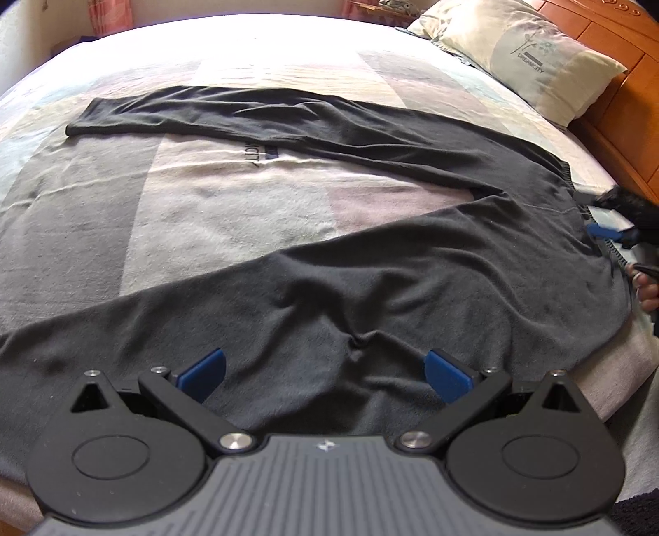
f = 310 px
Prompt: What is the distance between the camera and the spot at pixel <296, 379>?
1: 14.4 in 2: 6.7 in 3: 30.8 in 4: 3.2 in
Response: 2

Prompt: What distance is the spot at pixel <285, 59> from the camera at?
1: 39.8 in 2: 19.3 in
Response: 2

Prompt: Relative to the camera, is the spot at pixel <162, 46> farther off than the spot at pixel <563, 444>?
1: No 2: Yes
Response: 2

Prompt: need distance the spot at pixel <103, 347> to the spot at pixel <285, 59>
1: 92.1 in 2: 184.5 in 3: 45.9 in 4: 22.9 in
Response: 4

